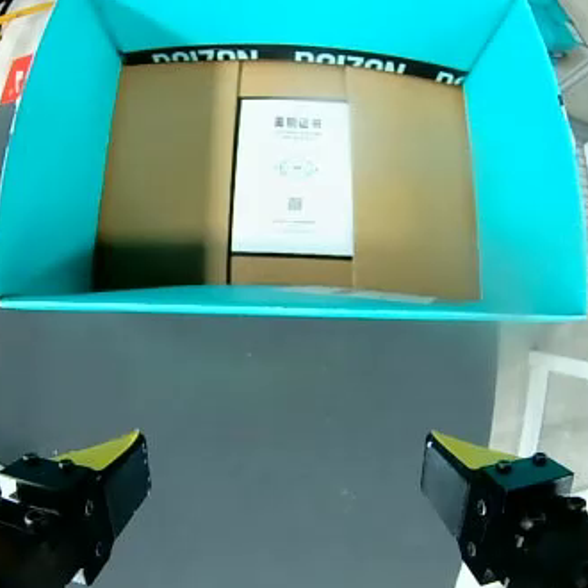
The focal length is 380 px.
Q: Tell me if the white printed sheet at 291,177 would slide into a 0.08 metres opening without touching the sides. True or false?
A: False
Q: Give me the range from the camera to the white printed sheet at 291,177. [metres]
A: The depth of the white printed sheet at 291,177 is 0.349 metres.
